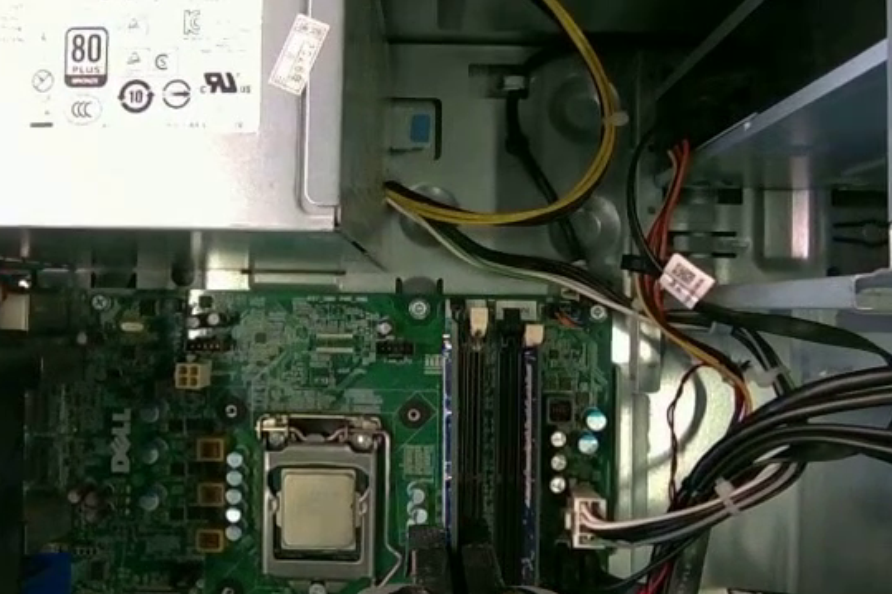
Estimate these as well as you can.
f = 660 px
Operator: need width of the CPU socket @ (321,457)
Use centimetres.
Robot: That'd be about 4.4 centimetres.
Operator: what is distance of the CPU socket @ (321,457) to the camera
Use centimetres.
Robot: It's 26.3 centimetres away.
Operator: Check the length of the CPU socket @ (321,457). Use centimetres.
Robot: I'd guess 6.5 centimetres.
